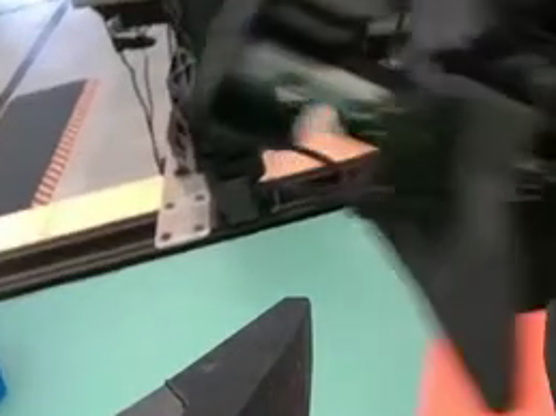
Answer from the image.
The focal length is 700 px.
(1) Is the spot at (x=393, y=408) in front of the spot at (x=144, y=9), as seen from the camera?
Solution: Yes
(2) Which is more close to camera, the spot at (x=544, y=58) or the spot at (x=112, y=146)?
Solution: The spot at (x=544, y=58)
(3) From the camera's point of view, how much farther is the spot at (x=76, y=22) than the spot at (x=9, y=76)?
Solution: ~2.1 feet
